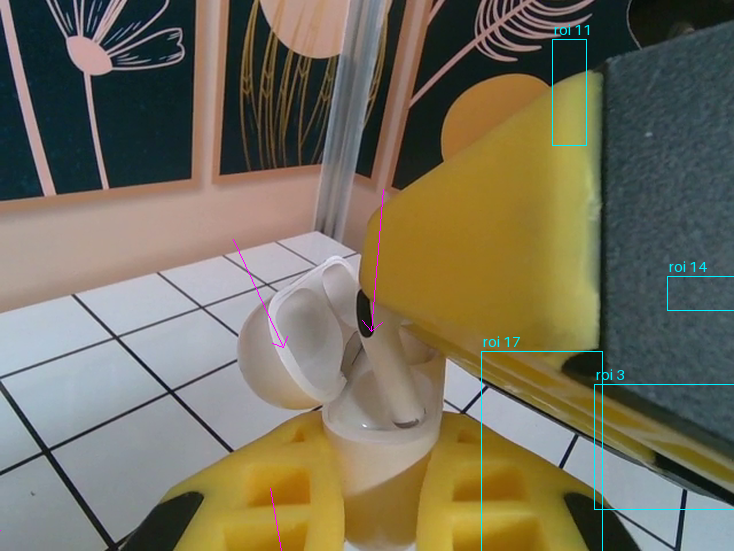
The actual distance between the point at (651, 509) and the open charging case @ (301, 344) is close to forty-six centimetres.
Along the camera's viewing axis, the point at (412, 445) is seven centimetres out.
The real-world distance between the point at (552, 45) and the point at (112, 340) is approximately sixty-one centimetres.
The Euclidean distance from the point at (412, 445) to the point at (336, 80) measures seventy-three centimetres.
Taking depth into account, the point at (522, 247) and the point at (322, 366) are four centimetres apart.
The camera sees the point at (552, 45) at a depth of fifty-six centimetres.
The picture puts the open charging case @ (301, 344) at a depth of eight centimetres.
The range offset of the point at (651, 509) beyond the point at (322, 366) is thirty-two centimetres.
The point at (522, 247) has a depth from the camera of five centimetres.
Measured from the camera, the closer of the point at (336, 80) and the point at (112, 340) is the point at (112, 340).
